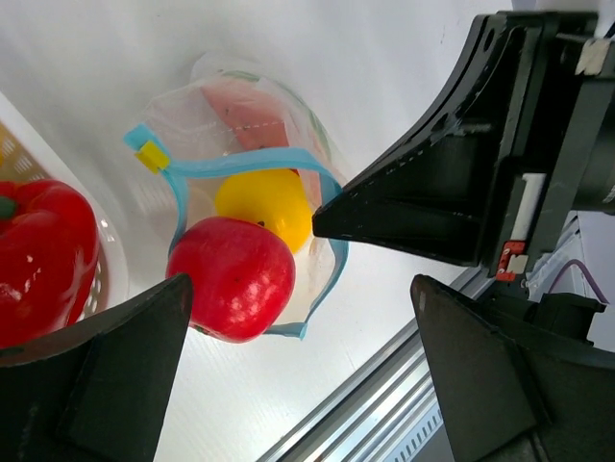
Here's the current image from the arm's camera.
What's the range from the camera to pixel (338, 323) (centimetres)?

40.8 cm

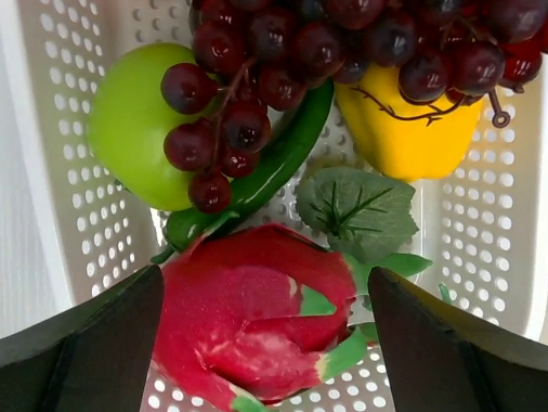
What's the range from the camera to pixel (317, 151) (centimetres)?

27.6 cm

